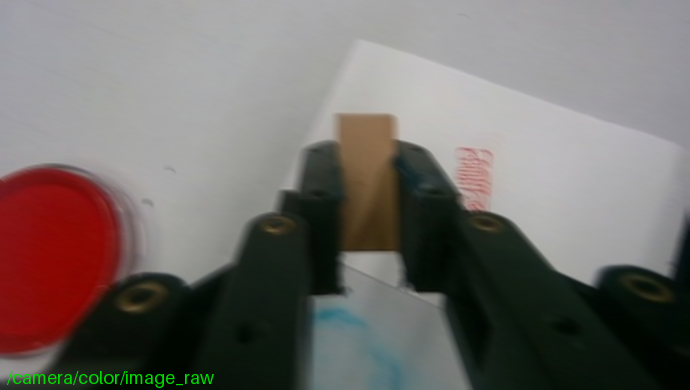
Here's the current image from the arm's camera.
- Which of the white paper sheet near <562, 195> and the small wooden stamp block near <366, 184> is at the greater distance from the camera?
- The white paper sheet is further away.
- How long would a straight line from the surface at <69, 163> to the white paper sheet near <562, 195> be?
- Straight line: 226 millimeters.
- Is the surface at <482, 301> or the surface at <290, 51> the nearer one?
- The surface at <482, 301> is closest.
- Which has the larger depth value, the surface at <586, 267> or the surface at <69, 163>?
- Farther: the surface at <69, 163>
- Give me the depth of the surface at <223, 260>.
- It's roughly 153 millimeters from the lens.
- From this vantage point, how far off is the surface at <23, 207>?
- Looks like 151 millimeters.
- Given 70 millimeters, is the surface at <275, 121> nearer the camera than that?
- No
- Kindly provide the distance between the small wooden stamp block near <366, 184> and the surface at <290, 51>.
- ~103 millimeters
